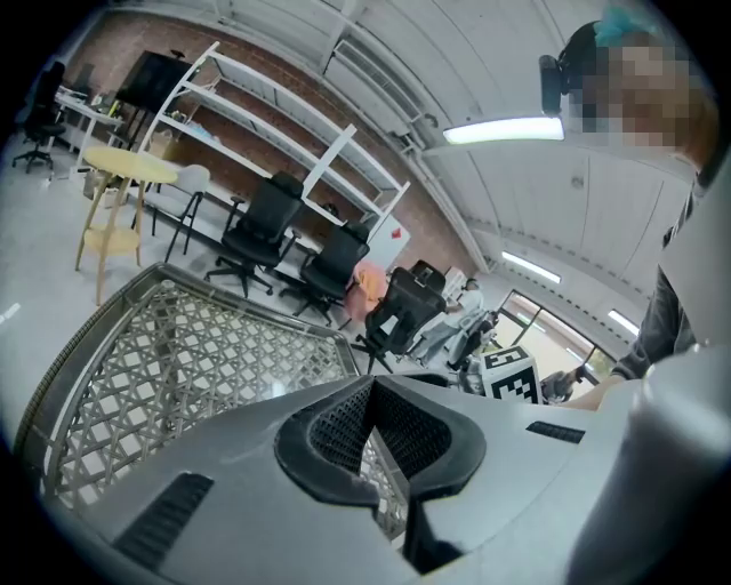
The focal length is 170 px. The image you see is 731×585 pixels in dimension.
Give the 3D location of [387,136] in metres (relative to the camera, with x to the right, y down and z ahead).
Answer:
(0.268, -2.239, 1.995)

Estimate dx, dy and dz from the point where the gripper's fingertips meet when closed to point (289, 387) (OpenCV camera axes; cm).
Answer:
(-17.5, 15.0, 20.6)

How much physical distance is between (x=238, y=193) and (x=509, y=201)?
3.81 m

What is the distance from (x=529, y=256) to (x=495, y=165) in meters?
2.10

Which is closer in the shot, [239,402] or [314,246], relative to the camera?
[239,402]

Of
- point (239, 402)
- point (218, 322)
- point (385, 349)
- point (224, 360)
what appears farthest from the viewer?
point (385, 349)

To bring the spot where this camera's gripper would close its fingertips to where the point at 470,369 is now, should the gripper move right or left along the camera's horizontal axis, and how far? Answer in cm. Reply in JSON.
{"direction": "right", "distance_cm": 12.3}

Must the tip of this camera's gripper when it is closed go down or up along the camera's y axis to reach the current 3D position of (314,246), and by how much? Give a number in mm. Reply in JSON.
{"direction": "up", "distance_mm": 608}

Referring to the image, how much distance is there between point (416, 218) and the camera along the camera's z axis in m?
2.99

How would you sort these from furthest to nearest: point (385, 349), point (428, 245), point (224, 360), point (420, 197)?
point (428, 245) → point (420, 197) → point (385, 349) → point (224, 360)

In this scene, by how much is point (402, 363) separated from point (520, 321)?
141.10 inches

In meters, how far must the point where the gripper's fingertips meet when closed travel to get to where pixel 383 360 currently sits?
1.79

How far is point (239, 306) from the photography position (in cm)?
39.0

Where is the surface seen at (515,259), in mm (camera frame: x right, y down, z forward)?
(2654, -569, 2558)

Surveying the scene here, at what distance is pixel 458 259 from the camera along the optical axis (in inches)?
157.75

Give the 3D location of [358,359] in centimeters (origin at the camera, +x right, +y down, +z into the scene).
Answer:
(-11.4, 70.1, 170.4)

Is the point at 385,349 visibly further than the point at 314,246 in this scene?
No

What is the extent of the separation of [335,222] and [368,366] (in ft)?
5.38

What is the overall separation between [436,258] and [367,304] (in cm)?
252.6

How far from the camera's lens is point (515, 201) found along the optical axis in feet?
6.21

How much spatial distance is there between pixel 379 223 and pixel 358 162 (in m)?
0.89

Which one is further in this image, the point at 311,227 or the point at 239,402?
the point at 311,227

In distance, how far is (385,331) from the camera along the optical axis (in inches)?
56.42

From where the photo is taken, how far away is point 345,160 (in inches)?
80.68

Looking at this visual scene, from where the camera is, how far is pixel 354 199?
87.48 inches

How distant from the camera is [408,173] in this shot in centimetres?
250.7

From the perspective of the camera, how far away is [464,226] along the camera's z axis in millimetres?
3015
